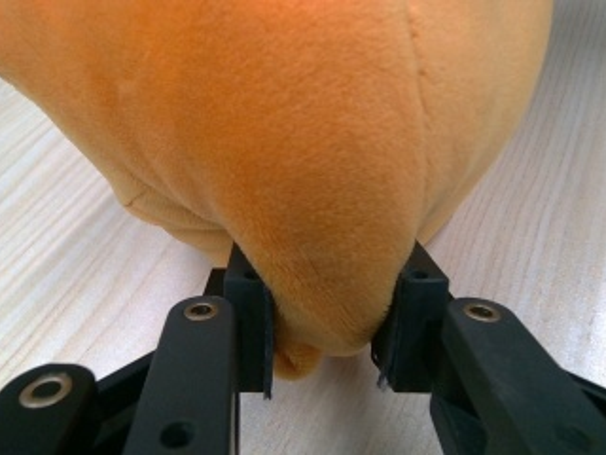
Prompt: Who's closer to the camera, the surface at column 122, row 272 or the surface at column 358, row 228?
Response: The surface at column 358, row 228.

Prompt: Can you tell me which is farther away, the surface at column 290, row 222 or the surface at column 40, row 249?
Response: The surface at column 40, row 249.

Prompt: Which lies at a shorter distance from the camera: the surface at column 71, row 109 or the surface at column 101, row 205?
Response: The surface at column 71, row 109.

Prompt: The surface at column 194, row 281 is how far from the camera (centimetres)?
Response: 13.9 cm.

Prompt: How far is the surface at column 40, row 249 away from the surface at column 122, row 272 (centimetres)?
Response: 4.2 cm.

